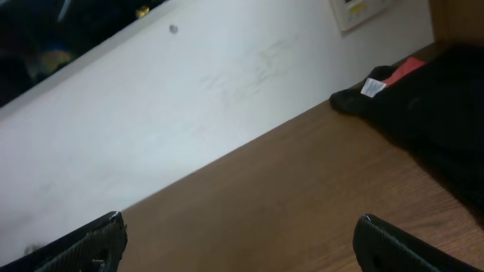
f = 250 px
Tell me the sideways distance I'd have to cover to line up with the dark garment at pixel (426, 110). (in inches)
11.1 inches to the right
If the end effector travels 4.6 inches straight along where it's pointed, does it stop short of the dark garment at pixel (426, 110)?
yep
